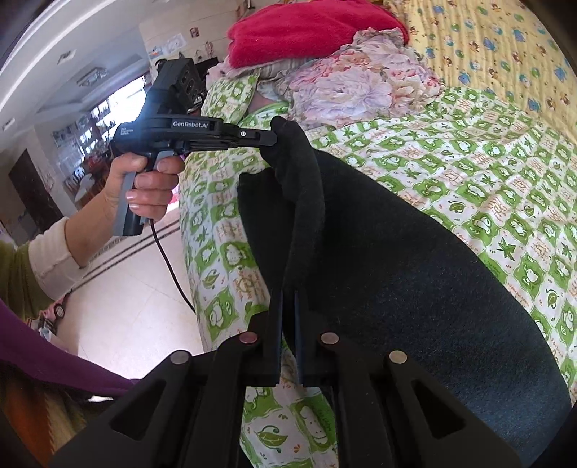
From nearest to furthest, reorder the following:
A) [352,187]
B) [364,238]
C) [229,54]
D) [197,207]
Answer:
[364,238], [352,187], [197,207], [229,54]

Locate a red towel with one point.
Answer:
[307,28]

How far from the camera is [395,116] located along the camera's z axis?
0.365 meters

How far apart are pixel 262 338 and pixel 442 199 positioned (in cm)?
24.4

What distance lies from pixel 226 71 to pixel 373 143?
0.414 meters

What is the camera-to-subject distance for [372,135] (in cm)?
33.9

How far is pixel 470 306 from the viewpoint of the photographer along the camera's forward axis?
105mm

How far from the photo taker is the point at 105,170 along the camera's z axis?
3.048 m

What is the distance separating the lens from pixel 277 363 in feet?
0.228

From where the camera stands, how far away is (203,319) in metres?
0.202

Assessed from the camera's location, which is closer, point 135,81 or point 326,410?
point 326,410

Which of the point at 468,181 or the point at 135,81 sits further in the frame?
the point at 135,81

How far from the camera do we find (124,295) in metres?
1.326

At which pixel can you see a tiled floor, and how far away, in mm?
(137, 306), 1229 mm

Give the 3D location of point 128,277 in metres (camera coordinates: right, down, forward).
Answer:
(-1.285, 0.333, 1.453)

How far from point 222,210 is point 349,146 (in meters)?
0.224

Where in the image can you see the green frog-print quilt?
(468, 151)

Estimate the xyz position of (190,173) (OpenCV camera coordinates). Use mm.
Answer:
(-204, -136, 431)

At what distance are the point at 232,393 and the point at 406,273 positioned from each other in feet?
0.415

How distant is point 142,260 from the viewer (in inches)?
61.23
